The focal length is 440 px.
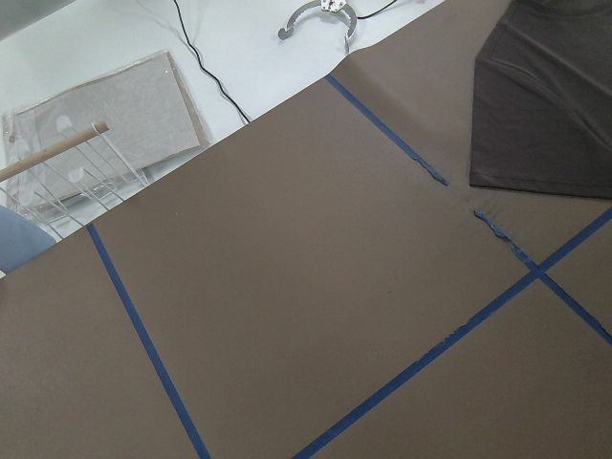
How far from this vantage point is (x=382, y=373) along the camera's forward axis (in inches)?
18.37

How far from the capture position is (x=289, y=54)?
2.777 ft

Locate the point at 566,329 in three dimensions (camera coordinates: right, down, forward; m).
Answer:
(0.270, 0.101, 0.461)

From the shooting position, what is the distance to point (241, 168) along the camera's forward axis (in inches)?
24.03

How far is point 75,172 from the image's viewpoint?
0.752m

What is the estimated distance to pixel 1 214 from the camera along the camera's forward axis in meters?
0.587

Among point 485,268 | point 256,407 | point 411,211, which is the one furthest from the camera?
point 411,211

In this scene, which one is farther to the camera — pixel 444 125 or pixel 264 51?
pixel 264 51

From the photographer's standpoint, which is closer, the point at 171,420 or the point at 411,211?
the point at 171,420

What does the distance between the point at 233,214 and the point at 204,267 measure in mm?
79

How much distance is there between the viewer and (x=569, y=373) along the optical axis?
44.1 centimetres

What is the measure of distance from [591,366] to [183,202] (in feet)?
1.666

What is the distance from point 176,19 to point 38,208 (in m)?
0.485

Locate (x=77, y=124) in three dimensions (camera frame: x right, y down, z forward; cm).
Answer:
(-42.5, -20.0, 82.5)

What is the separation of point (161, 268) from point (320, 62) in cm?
49.5

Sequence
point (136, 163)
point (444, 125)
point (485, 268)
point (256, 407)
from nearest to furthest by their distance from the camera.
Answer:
point (256, 407) → point (485, 268) → point (444, 125) → point (136, 163)

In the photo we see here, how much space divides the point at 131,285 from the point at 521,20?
672 mm

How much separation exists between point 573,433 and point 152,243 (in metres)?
0.510

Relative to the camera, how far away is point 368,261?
0.525 meters

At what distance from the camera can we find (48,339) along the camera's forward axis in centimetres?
53.5

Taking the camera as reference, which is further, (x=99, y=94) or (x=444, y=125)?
(x=99, y=94)

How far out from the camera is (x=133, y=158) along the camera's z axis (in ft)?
2.522

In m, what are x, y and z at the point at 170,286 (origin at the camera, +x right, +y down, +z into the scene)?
(-0.166, 0.066, 0.545)
